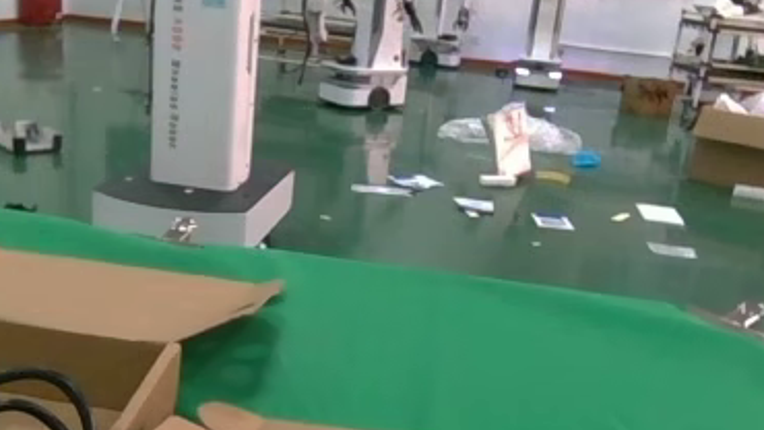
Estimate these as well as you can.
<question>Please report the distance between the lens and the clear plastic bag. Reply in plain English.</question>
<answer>By my estimate, the clear plastic bag is 5.000m from the camera.</answer>
